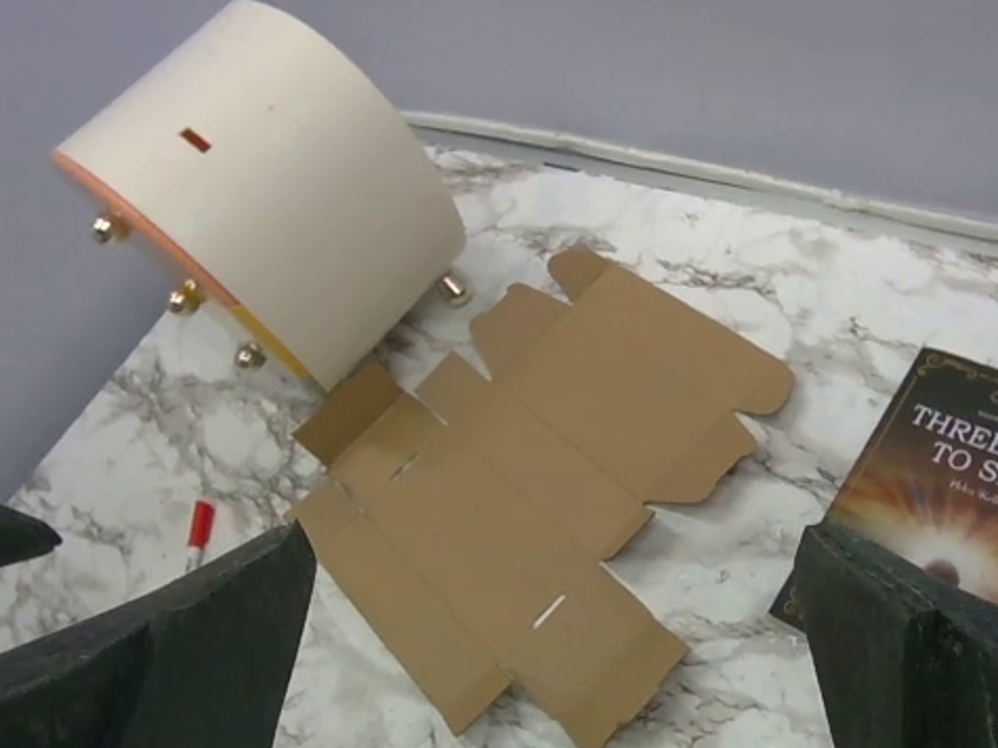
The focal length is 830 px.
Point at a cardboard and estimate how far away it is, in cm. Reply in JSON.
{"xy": [467, 515], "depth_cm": 60.0}
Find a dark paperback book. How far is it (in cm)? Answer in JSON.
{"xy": [994, 480], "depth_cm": 48.3}
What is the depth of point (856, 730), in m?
0.122
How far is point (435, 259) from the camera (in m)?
0.636
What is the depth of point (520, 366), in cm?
65.1
